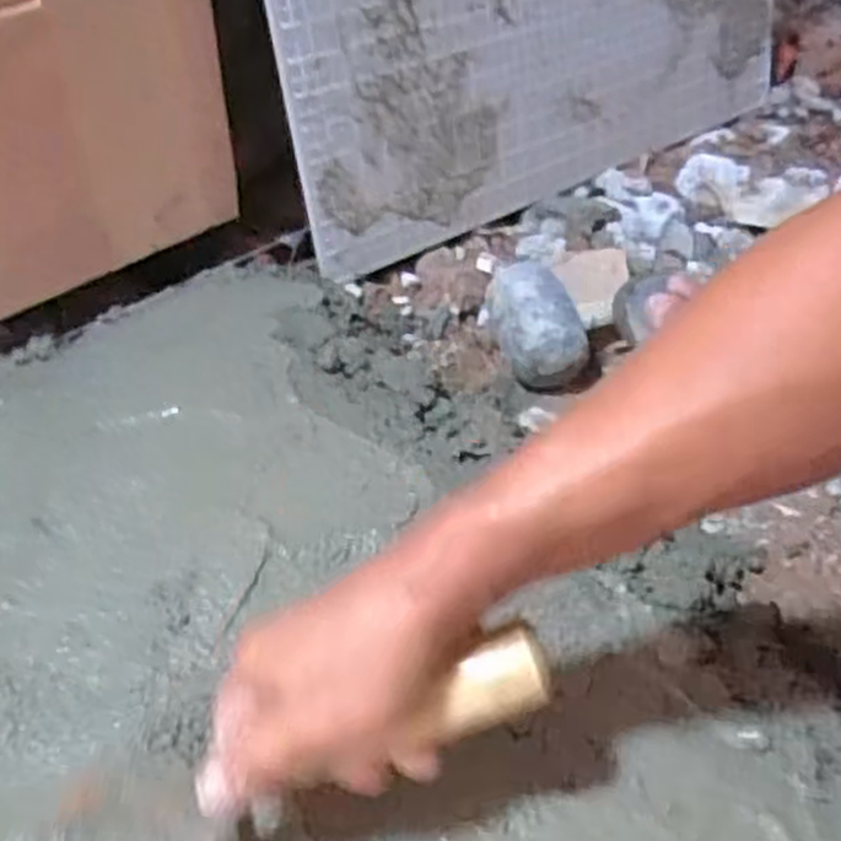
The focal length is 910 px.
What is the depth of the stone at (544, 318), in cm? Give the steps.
Endpoints: (503, 264), (567, 391)
Physical size: about 10.4 cm
Size in the image = sqrt((567 - 503)^2 + (391 - 264)^2) = 142 px
Depth = focal length * physical size / size in the image = 910 * 10.4 / 142 = 66.6 cm
